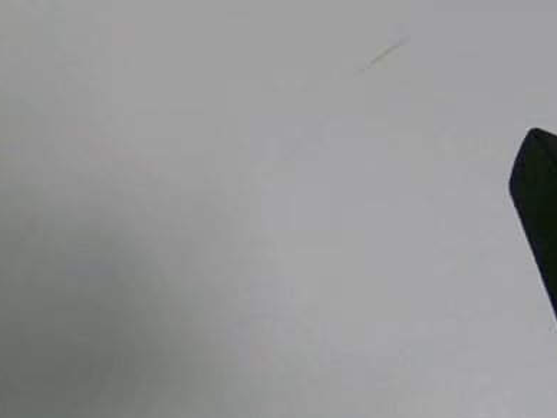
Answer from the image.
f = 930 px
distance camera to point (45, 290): 0.35 meters
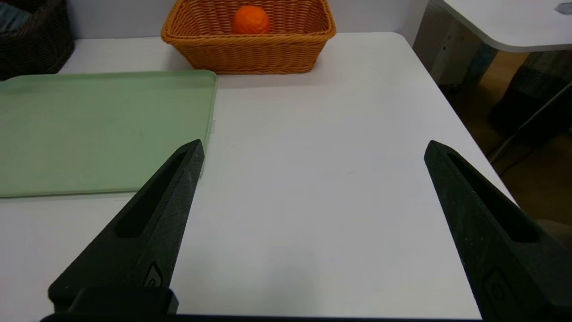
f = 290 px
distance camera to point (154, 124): 0.45 meters
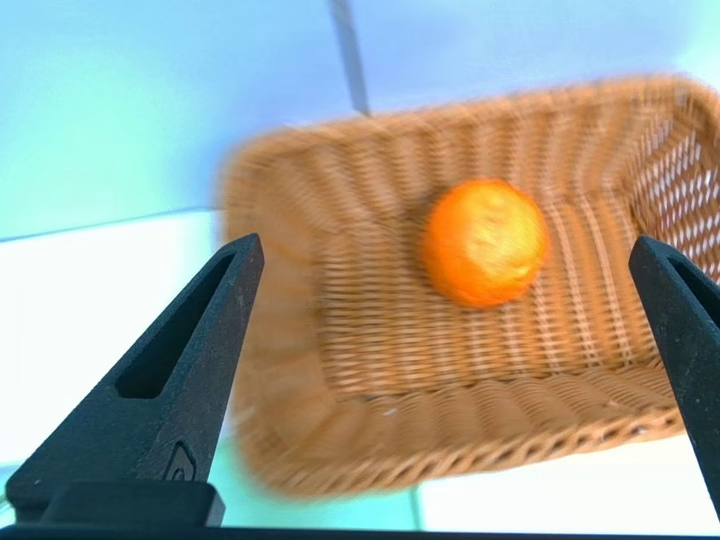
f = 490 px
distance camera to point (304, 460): 0.25 meters
